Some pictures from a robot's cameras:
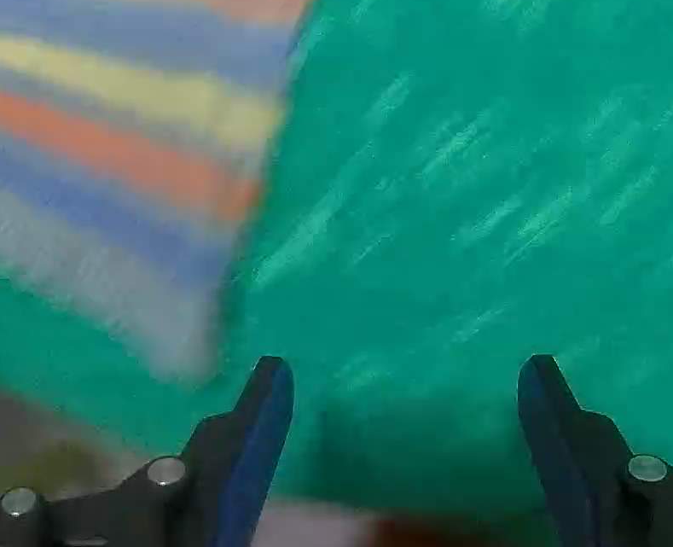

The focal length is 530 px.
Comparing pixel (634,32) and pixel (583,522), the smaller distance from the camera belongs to pixel (583,522).
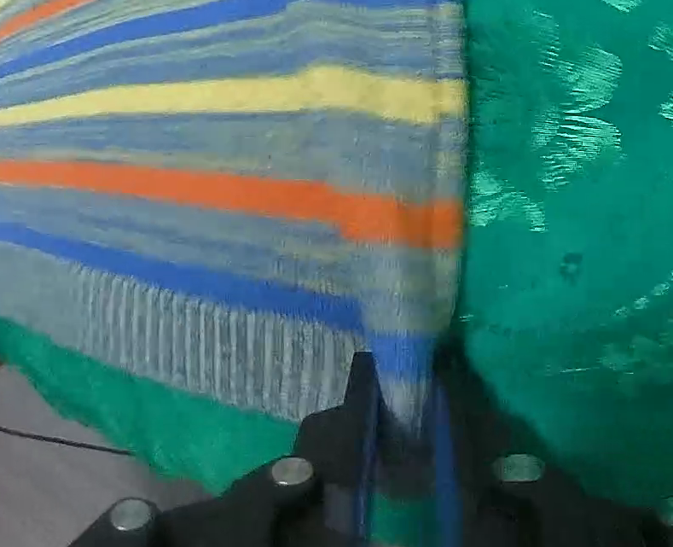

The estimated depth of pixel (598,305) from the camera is 9 cm.
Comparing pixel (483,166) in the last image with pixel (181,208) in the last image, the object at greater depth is pixel (181,208) in the last image.
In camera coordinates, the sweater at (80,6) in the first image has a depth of 18 cm.
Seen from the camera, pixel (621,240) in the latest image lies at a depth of 9 cm.
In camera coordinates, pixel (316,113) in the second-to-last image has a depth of 18 cm.
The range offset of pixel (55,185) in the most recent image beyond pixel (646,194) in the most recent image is 8 cm.
